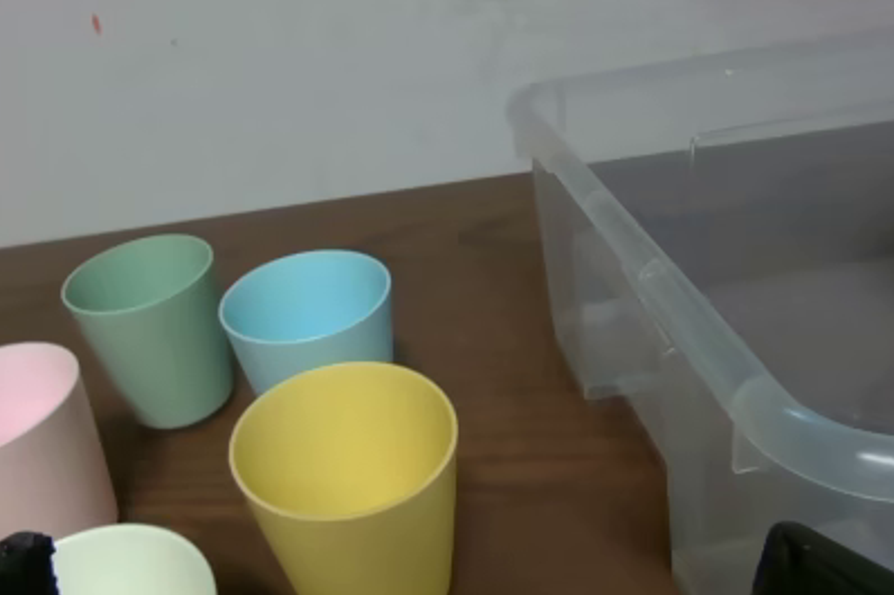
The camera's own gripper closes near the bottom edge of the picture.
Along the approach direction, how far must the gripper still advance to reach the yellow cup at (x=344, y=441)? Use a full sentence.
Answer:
The approach-axis offset between the TCP and the yellow cup at (x=344, y=441) is 6.4 in.
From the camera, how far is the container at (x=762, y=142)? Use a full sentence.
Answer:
The container at (x=762, y=142) has a depth from the camera of 14.8 in.
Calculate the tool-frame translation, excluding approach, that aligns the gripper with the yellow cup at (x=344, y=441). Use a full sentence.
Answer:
The alignment correction needed for the yellow cup at (x=344, y=441) in the gripper frame is 0.7 in to the left and 3.9 in down.
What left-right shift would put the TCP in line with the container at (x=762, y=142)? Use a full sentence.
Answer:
The left-right offset of the container at (x=762, y=142) with respect to the end effector is 7.6 in to the right.
